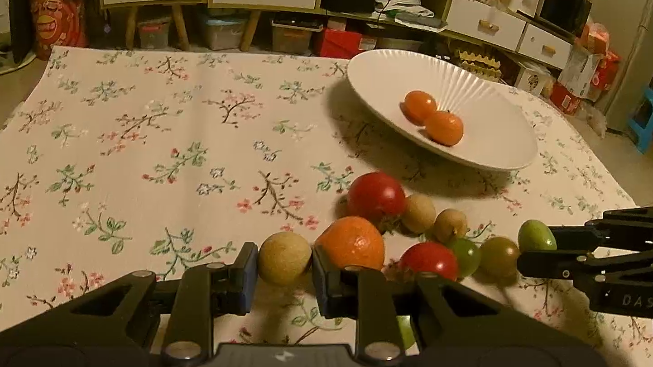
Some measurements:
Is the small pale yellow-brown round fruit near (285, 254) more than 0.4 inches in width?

Yes.

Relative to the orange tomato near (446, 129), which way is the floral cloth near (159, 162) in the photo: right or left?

Left.

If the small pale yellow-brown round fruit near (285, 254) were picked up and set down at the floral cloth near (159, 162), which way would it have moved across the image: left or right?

Left.

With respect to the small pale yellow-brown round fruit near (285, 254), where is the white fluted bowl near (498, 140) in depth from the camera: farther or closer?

Farther.

